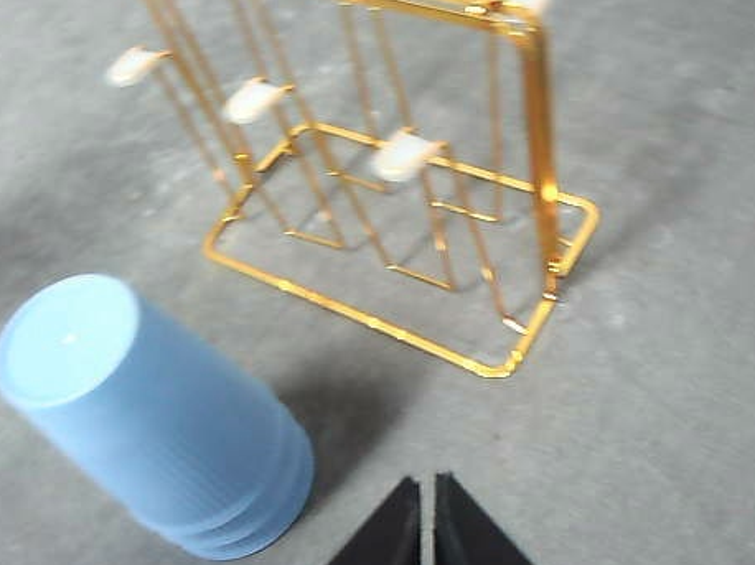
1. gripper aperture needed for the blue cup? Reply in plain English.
Around 2.8 inches across.
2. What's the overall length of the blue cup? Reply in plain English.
Roughly 6.3 inches.
